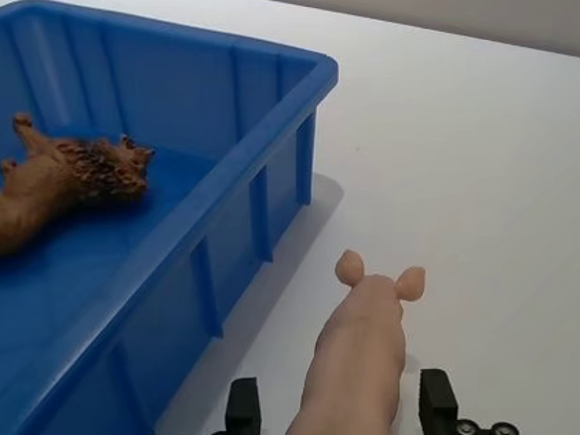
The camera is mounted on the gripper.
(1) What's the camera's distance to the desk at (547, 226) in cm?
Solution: 28 cm.
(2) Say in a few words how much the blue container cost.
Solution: Can't tell from the photo
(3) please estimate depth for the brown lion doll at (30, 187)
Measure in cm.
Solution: 25 cm.
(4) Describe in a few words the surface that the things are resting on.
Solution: A plain white tabletop
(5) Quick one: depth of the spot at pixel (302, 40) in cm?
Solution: 45 cm.
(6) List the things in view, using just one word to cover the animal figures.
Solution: Toys
